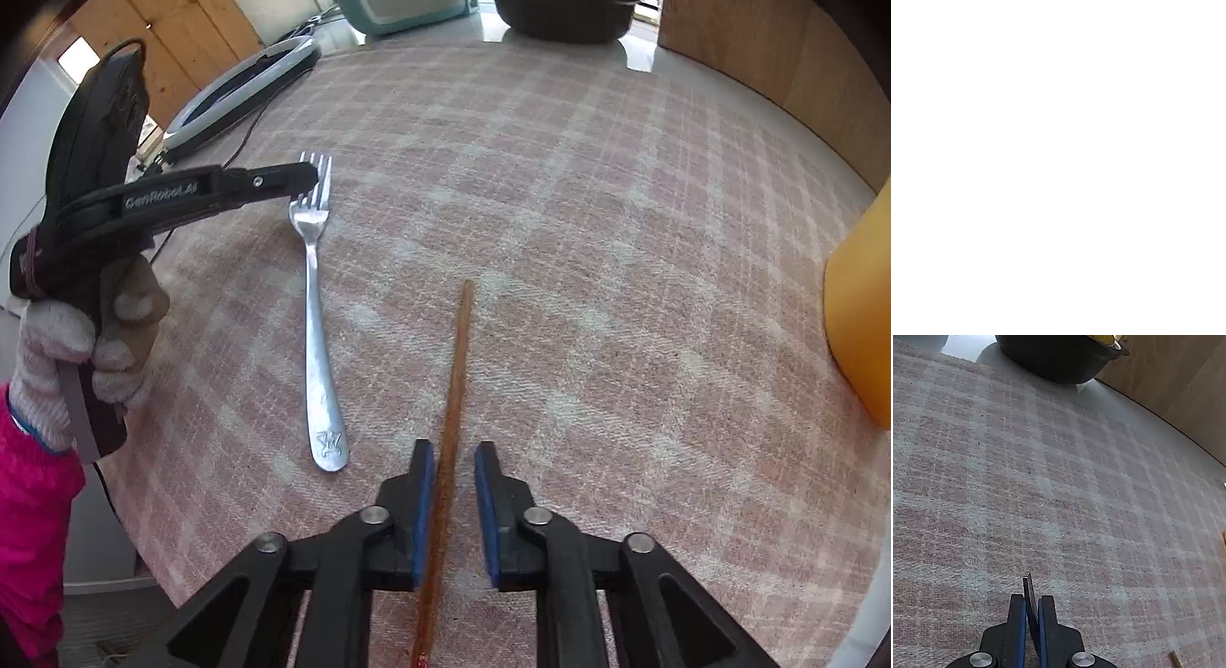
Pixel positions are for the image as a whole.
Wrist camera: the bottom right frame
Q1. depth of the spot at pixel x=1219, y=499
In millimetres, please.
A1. I'd say 446 mm.

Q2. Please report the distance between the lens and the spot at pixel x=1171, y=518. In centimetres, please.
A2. 28.7 cm from the camera.

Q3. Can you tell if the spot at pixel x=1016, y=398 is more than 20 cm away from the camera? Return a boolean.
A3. True

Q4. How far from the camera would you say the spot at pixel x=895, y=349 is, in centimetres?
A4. I'd estimate 20.9 cm.

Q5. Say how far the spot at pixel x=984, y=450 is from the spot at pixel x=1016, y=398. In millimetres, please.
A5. They're about 93 mm apart.

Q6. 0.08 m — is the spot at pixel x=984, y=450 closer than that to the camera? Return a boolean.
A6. False

